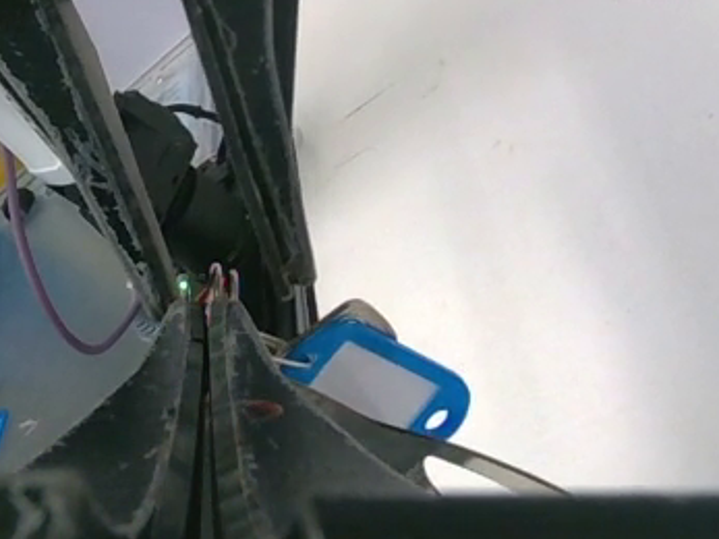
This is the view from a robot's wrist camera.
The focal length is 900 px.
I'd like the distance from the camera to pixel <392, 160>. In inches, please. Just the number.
23
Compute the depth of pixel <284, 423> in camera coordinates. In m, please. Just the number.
0.09
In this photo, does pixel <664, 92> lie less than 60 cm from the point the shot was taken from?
Yes.
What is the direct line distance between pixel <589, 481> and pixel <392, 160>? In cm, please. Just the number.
25
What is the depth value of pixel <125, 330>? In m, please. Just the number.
0.67
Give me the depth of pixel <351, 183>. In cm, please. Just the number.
59
